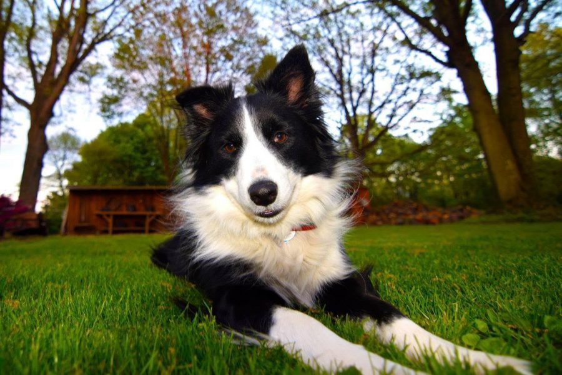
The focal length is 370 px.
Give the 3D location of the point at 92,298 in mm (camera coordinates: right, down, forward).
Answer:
(-1435, 845, 2785)

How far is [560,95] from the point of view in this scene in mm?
23031

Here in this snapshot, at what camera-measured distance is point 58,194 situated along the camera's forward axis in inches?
1483

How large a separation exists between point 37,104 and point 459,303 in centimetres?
1910

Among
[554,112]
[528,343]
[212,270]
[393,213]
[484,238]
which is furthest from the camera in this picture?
[554,112]

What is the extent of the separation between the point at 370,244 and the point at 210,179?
19.5 feet

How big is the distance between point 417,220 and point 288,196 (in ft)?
55.9

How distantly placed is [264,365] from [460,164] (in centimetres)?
2974

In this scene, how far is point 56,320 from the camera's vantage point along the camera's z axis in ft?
7.57

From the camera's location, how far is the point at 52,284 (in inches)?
141

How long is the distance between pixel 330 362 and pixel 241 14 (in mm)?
19302

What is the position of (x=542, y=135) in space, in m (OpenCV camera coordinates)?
(17.05, -3.36, 23.83)

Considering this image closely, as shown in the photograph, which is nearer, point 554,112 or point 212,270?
point 212,270

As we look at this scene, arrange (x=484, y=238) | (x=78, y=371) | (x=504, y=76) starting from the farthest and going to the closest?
1. (x=504, y=76)
2. (x=484, y=238)
3. (x=78, y=371)

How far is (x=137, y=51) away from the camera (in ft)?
62.8

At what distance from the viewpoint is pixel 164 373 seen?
138 centimetres

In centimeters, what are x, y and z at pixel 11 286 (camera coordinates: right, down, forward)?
(-258, 95, 350)

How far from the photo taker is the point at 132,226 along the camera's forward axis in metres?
19.3

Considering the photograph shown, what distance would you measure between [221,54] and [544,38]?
643 inches

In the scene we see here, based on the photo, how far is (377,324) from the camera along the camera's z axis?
2.05 meters

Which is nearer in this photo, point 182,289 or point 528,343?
point 528,343

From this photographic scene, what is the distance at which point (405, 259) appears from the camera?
534 cm

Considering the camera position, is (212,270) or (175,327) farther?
(212,270)
